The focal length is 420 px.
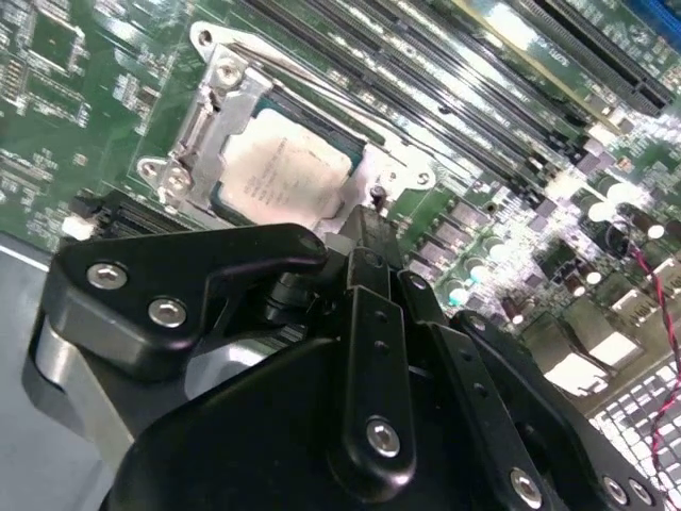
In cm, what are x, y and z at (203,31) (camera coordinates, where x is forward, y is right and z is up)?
(14.5, -4.7, 7.6)

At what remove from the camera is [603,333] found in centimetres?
17.6

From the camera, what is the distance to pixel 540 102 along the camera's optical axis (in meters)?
0.153

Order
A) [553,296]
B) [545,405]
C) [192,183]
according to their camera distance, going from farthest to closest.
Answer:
1. [553,296]
2. [192,183]
3. [545,405]

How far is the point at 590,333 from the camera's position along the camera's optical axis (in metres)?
0.181

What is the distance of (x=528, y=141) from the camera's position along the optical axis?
0.159 metres

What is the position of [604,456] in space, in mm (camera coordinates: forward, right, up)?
(88, 56, -43)

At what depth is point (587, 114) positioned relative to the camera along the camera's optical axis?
15.3cm

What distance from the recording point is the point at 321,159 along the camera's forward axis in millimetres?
159

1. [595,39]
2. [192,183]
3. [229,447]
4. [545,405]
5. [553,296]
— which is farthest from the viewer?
[553,296]

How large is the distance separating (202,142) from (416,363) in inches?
4.41

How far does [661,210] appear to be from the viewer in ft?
0.573

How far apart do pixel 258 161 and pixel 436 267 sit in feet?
0.298

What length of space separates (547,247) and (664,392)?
70 mm

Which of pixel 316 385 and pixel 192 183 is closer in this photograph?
pixel 316 385

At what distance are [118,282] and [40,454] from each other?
257mm

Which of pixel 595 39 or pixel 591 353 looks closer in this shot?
pixel 595 39

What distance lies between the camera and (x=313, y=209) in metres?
0.170

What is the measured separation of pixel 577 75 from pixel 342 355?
0.445ft

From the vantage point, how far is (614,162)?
0.165 m

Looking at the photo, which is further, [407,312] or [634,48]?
[634,48]

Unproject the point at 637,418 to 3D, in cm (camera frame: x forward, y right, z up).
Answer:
(16.7, 12.0, -6.7)

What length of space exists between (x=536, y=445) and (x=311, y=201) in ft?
0.367
